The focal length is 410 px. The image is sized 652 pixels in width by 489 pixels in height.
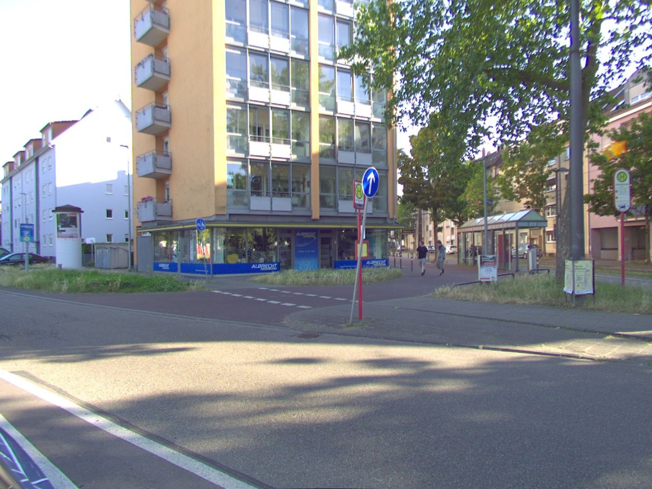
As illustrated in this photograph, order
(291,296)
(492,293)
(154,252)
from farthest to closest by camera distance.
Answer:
(154,252) > (291,296) > (492,293)

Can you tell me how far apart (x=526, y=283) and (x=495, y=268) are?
113 cm

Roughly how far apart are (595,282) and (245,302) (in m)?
9.76

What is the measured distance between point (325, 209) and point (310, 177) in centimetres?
192

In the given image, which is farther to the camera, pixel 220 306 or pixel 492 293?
pixel 492 293

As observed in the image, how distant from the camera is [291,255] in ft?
87.5

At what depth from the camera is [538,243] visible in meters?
45.9

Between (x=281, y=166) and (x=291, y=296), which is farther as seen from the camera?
(x=281, y=166)

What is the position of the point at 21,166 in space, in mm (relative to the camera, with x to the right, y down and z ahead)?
(-42255, -10591, 56782)

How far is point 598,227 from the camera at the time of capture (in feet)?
122

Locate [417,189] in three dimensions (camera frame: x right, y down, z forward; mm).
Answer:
(7120, -4187, 31529)

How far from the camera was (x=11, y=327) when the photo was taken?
864 cm

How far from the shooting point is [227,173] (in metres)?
21.7

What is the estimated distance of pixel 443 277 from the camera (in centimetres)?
1916

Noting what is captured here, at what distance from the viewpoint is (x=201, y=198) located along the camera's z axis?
21834 millimetres

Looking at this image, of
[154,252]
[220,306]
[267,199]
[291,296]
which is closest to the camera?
[220,306]

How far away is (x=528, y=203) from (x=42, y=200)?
54.5 m

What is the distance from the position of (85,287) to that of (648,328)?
1702 cm

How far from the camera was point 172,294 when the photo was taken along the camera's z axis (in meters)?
14.4

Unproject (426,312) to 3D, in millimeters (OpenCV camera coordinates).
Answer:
(2481, 1624, 9982)

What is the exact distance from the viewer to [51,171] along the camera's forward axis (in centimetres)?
4391

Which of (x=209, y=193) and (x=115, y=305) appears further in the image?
(x=209, y=193)

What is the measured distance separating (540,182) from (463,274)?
26.3 meters
